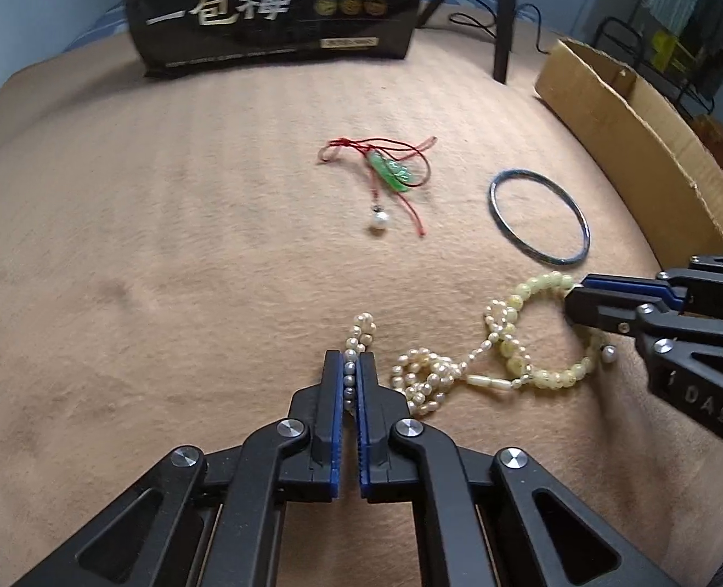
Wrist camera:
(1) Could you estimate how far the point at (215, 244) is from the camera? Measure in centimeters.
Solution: Around 14.2 cm
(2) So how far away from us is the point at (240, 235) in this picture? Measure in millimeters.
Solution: Around 145 mm
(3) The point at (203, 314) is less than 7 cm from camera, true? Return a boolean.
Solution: False
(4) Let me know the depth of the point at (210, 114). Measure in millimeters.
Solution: Around 182 mm
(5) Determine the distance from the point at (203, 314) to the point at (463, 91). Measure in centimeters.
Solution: Around 24.6 cm
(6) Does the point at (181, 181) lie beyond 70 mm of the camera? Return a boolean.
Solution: True
